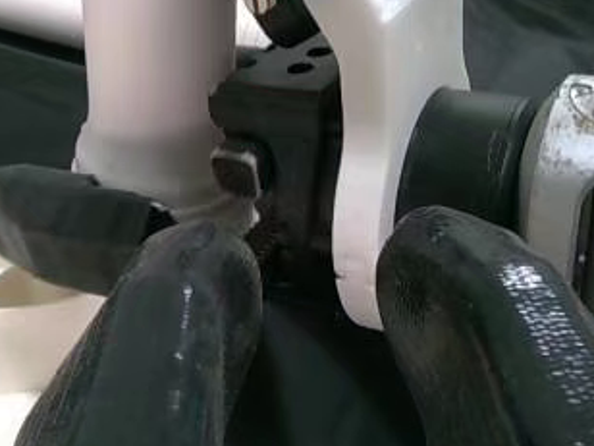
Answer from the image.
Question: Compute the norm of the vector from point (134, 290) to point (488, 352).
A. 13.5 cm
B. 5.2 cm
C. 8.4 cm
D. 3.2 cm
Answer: D

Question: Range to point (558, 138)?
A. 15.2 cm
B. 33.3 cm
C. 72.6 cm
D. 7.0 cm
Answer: A

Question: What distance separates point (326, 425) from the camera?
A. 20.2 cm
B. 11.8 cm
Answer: A

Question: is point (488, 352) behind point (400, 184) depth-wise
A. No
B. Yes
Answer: A

